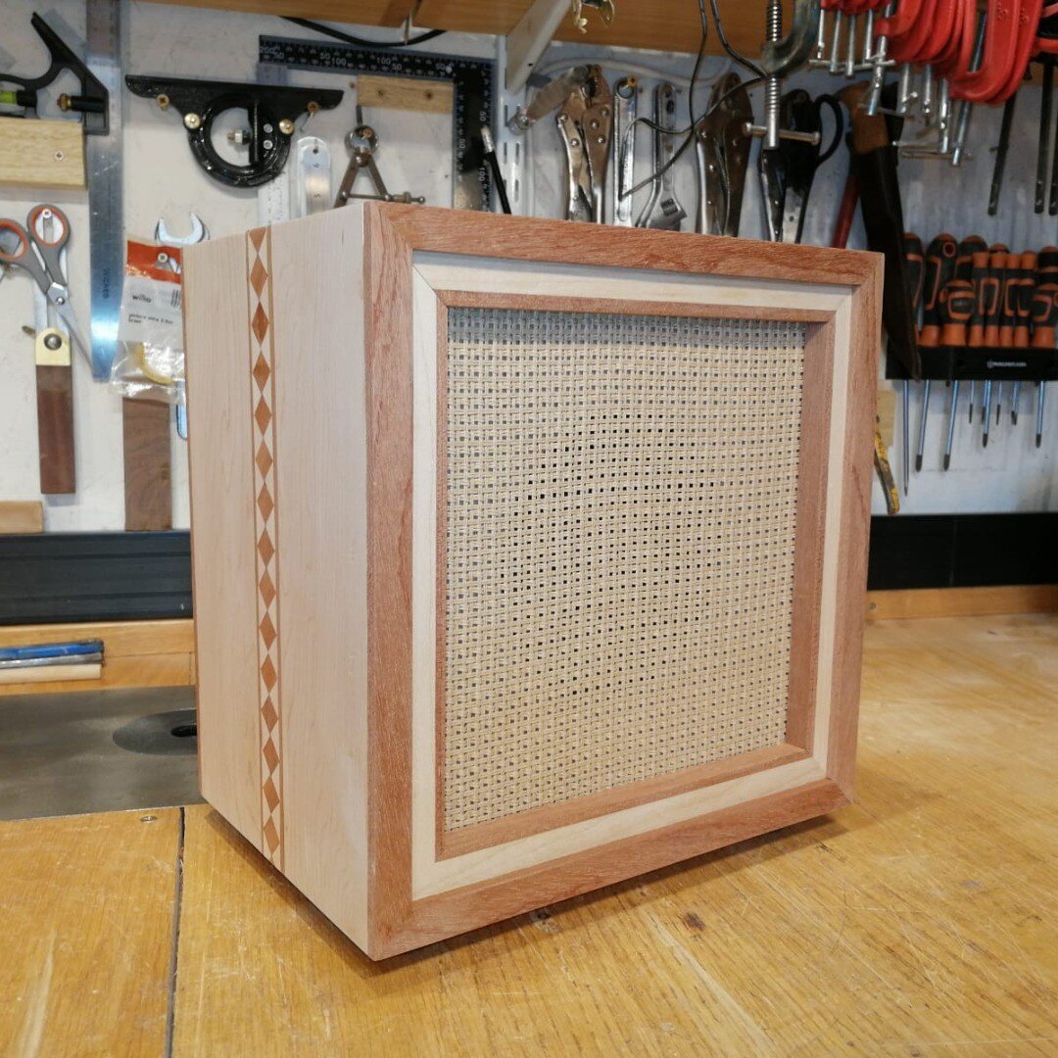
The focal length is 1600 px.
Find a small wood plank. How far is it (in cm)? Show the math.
Position in the image: (147, 465)
Endpoints: (145, 400), (149, 529)
Apparent size = √((149 - 145)² + (529 - 400)²) = 129 px
Actual size ≈ 10.2 cm
Distance from the camera = focal length × actual size / apparent size = 1600 × 10.2 / 129 = 126.5 cm
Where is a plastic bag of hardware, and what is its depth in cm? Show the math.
Position in the image: (150, 325)
Endpoints: (148, 399), (153, 242)
Apparent size = √((153 - 148)² + (399 - 242)²) = 157 px
Actual size ≈ 12.3 cm
Distance from the camera = focal length × actual size / apparent size = 1600 × 12.3 / 157 = 125.4 cm
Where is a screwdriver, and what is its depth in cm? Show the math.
Position in the image: (915, 300)
Endpoints: (904, 494), (913, 234)
Apparent size = √((913 - 904)² + (494 - 234)²) = 260 px
Actual size ≈ 22.8 cm
Distance from the camera = focal length × actual size / apparent size = 1600 × 22.8 / 260 = 140.3 cm
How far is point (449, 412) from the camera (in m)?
0.839
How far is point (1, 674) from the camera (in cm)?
117.4
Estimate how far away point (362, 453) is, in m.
0.807
